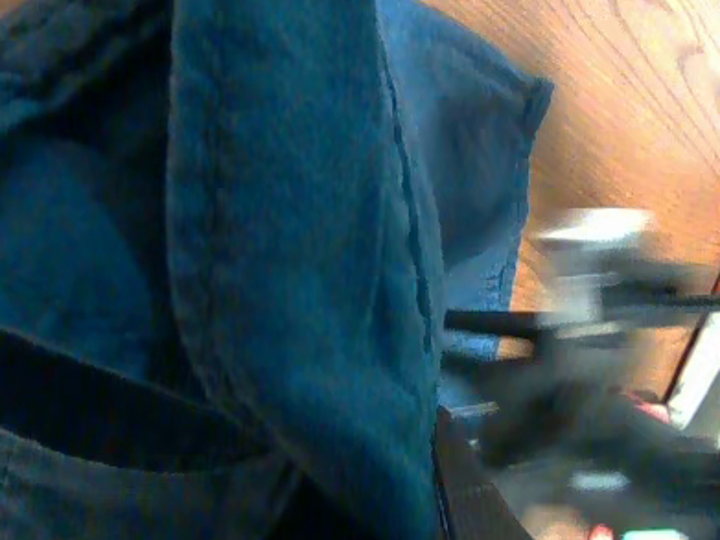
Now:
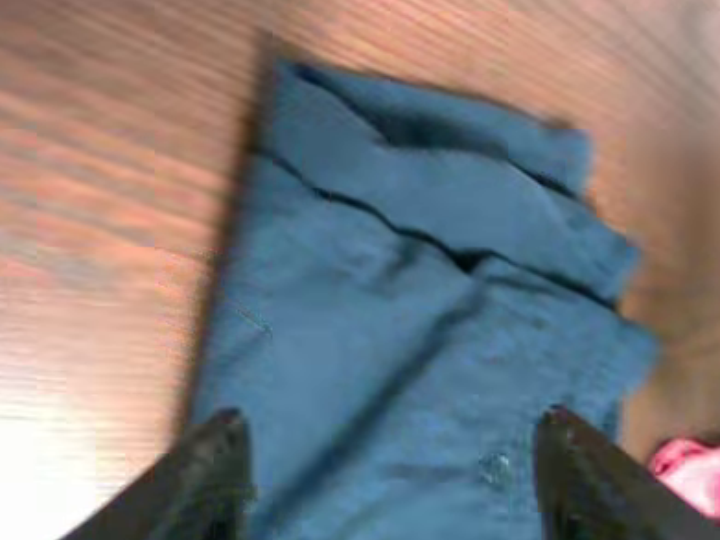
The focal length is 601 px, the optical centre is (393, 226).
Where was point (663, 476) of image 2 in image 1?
hidden
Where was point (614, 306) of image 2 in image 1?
hidden
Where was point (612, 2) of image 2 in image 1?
[629, 37]
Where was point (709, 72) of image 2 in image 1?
[691, 105]
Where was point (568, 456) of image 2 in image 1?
on the gripper
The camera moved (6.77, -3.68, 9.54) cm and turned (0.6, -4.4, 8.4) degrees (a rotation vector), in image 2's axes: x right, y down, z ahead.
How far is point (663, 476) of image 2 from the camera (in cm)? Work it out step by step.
In image 1: hidden, so can't triangulate
Depth by eye ≈ 43.8 cm
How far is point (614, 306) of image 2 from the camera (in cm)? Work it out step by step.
In image 1: hidden, so can't triangulate
Depth by eye ≈ 39.7 cm
